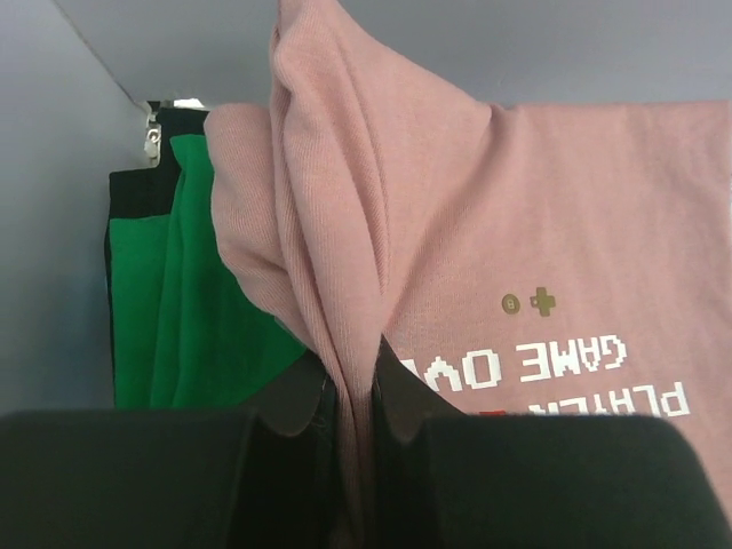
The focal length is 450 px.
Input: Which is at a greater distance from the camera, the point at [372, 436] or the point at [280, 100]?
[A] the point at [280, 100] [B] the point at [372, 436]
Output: [A] the point at [280, 100]
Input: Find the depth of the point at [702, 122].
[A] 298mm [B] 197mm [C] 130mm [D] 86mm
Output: [B] 197mm
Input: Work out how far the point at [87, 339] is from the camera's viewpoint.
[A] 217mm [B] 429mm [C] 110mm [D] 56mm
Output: [A] 217mm
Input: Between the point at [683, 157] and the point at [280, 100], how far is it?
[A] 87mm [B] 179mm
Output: [B] 179mm
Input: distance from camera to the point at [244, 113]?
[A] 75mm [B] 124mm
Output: [B] 124mm
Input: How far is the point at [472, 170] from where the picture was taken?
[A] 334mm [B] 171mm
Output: [B] 171mm
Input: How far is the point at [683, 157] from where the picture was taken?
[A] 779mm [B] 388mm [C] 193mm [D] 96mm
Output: [C] 193mm
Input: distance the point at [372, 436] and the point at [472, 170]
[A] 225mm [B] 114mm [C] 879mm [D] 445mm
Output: [B] 114mm
